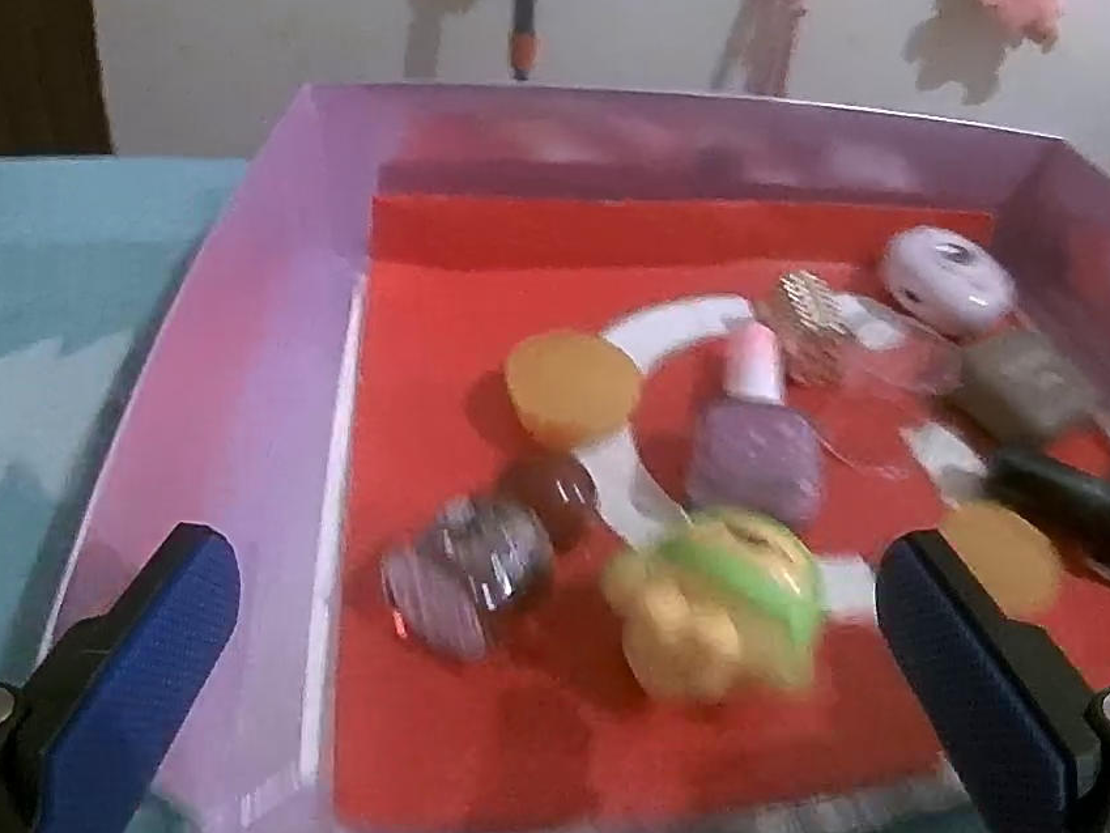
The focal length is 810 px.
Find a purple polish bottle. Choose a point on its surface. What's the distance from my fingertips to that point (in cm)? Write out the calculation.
Where the fingertips would meet: at (550, 519), depth: about 13.1 cm
Purple polish bottle: at (752, 451), depth: about 20.2 cm
Forward = object depth - fingertip depth = 20.2 - 13.1 = 7.1 cm
Right of the fingertips: about 5.2 cm
Down from the fingertips: about 0.2 cm
Total distance = sqrt(forward^2 + right^2 + down^2) = sqrt(7.1^2 + 5.2^2 + 0.2^2) = 8.8 cm
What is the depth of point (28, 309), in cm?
25.6
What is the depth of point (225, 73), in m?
1.17
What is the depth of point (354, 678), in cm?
16.0
